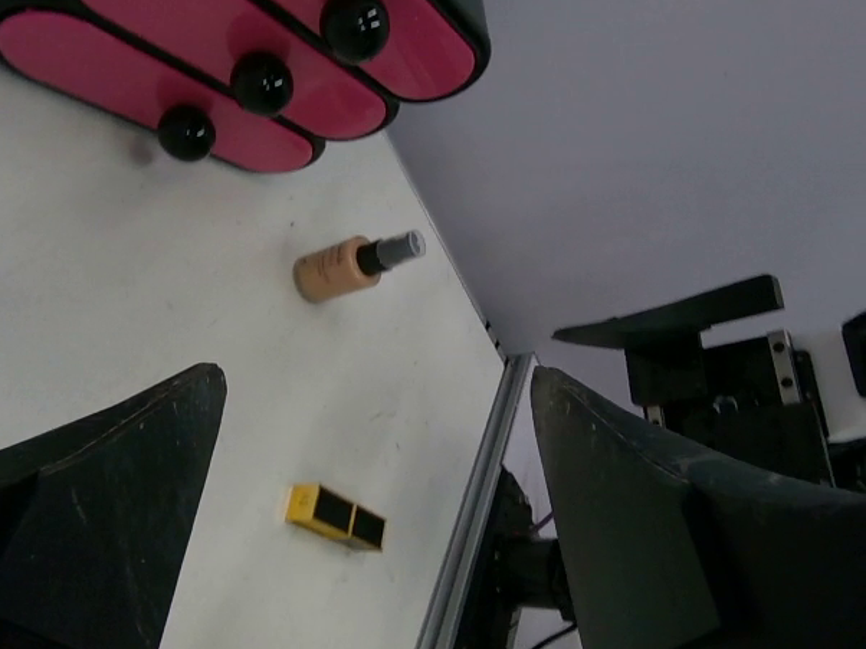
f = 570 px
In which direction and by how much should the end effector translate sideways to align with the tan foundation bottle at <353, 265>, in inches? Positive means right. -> -0.9
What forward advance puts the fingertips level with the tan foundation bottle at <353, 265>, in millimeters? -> 184
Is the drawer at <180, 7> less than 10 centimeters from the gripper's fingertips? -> no
